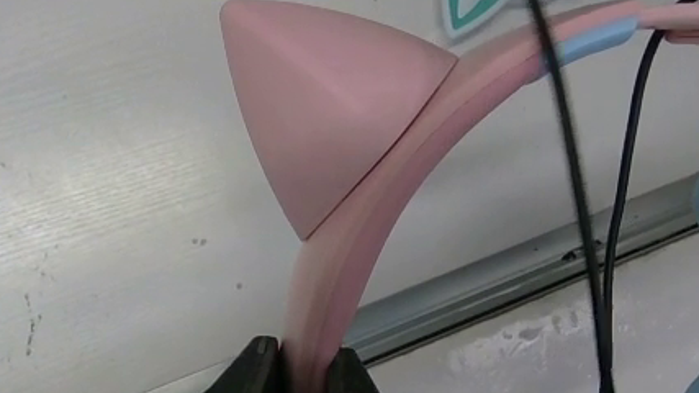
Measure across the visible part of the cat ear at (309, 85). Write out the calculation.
True size ≈ 4.3 cm
Endpoints: (223, 6), (384, 153)
Size in the image = √((384 − 223)² + (153 − 6)²) = 218 px
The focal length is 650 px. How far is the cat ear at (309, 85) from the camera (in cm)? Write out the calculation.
Distance = focal length × true size ÷ size in the image = 650 × 4.3 ÷ 218 = 12.8 cm
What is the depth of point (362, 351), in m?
0.466
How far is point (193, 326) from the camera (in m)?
0.442
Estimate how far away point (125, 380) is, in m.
0.437
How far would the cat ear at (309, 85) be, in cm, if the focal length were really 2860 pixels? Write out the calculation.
Distance = focal length × true size ÷ size in the image = 2860 × 4.3 ÷ 218 = 56.4 cm
